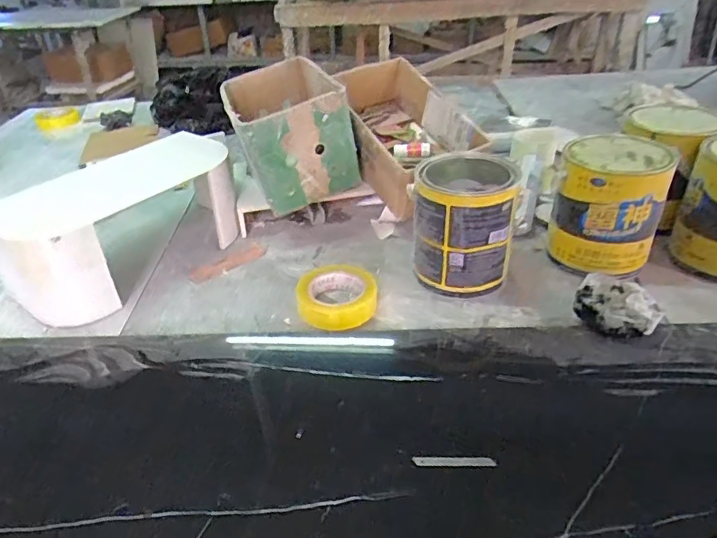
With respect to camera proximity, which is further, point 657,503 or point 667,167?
point 667,167

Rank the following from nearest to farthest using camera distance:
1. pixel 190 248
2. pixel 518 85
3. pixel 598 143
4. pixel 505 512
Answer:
1. pixel 505 512
2. pixel 598 143
3. pixel 190 248
4. pixel 518 85

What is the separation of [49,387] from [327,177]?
507mm

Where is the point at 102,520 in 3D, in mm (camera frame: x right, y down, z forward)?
(-252, 247, 509)

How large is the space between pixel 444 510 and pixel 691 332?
1.363 feet

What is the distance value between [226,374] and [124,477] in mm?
166

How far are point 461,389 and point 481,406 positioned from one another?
0.031 m

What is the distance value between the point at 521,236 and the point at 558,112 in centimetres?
64.7

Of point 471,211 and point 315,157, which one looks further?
point 315,157

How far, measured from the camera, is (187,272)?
33.77 inches

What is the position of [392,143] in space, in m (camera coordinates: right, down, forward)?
(0.061, -0.233, 1.003)

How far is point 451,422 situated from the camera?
1.985 ft

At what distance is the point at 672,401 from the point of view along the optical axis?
63.0cm

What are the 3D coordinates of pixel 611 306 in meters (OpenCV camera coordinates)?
(0.320, 0.048, 0.712)

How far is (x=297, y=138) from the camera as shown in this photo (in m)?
0.811

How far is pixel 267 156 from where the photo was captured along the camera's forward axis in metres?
0.811

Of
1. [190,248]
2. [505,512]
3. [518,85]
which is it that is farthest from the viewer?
[518,85]

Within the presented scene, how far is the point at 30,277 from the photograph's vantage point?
75.7 cm

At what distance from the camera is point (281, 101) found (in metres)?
1.010

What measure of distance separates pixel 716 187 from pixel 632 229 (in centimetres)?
11.5

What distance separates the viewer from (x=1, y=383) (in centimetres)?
66.1

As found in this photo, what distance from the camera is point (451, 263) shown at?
2.515 ft

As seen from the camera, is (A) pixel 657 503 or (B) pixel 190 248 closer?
(A) pixel 657 503
